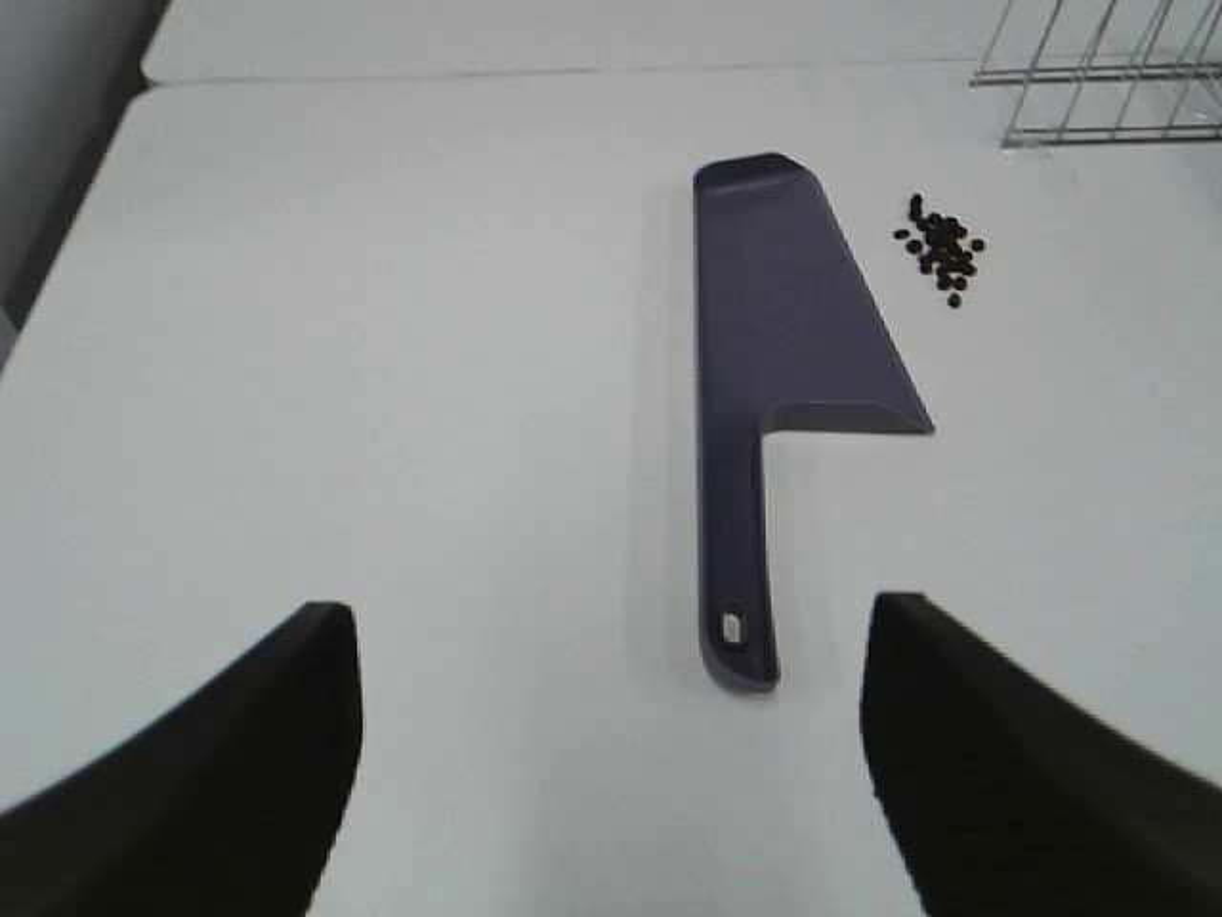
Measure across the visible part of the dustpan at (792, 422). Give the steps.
Real size: about 10.8 cm
Edges: (697, 424), (930, 420)
Apparent size = sqrt((930 - 697)^2 + (424 - 420)^2) = 233 px
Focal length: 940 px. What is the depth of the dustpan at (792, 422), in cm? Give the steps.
Distance from the camera = focal length * real size / apparent size = 940 * 10.8 / 233 = 43.6 cm
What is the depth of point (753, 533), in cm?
39.3
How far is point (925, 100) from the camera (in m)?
0.595
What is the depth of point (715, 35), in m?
0.644
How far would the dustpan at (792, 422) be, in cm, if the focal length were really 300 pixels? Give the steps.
Distance from the camera = focal length * real size / apparent size = 300 * 10.8 / 233 = 13.9 cm
